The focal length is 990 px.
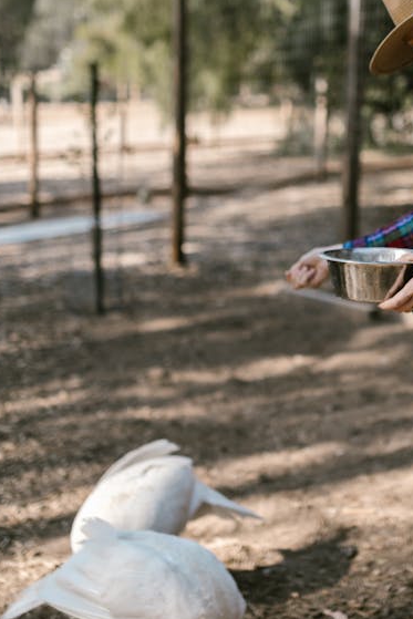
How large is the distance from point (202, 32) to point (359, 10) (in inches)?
362

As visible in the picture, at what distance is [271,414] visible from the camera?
4958mm

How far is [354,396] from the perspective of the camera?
5.14m

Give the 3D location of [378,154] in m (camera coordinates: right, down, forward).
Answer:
(2.97, -2.69, 16.91)

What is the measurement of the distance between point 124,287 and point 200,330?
4.08 ft

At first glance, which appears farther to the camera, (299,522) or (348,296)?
(299,522)

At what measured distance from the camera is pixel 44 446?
458cm

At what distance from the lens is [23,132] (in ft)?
74.9

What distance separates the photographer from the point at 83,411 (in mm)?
5024

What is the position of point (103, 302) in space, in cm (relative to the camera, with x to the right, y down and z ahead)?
(-70, -5, 688)

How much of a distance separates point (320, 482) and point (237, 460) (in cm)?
44

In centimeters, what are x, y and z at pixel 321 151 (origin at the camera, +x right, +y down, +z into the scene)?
(168, -231, 1431)

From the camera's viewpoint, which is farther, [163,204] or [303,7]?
[163,204]

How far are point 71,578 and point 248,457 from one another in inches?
73.2

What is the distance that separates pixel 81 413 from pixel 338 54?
450cm

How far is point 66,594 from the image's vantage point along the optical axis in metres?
2.67

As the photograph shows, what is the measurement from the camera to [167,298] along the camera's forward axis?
23.3 feet

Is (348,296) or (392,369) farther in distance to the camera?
(392,369)

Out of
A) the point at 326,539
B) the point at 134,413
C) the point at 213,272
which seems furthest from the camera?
the point at 213,272

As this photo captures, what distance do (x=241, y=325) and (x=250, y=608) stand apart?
11.1 feet

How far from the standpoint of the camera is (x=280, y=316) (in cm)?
658

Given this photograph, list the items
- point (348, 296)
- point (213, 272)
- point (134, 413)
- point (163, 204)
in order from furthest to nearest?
1. point (163, 204)
2. point (213, 272)
3. point (134, 413)
4. point (348, 296)

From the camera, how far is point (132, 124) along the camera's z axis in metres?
28.7
